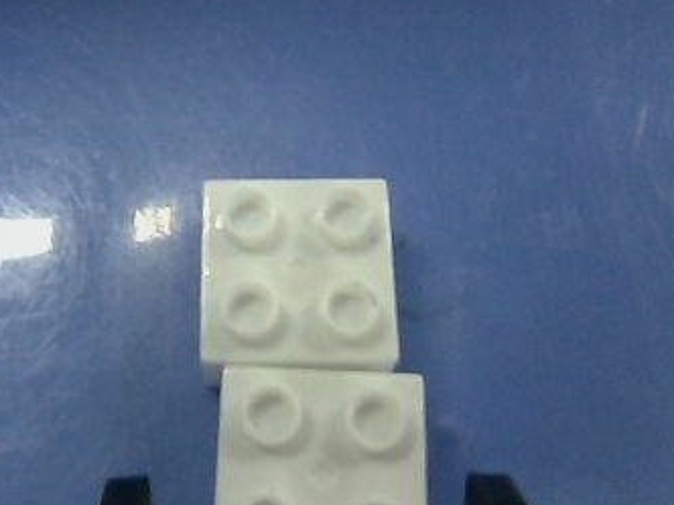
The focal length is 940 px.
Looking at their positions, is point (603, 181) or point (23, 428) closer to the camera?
point (23, 428)

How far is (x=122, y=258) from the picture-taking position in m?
0.177

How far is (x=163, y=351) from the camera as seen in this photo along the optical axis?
172 millimetres

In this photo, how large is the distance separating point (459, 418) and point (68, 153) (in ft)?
0.298

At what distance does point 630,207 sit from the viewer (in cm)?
18.8

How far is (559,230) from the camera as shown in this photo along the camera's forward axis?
0.609ft

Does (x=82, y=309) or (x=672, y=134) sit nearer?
(x=82, y=309)

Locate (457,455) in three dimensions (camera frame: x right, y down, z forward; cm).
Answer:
(2.1, 3.5, 17.1)

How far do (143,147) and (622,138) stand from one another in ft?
0.315

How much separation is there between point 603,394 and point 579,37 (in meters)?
0.075

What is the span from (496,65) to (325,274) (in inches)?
2.58

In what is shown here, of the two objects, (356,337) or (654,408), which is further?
(654,408)

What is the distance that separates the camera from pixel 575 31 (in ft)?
0.658

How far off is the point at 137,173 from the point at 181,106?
0.017 m

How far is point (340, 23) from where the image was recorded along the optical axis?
0.648 ft

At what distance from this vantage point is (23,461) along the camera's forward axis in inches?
6.45

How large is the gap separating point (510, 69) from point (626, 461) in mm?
79

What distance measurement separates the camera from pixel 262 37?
0.639 feet

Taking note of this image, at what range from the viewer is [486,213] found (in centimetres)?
18.6

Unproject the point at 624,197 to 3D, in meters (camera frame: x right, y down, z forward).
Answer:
(0.056, -0.011, 0.189)

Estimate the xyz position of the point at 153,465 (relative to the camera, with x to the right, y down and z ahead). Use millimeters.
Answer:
(-32, 37, 166)
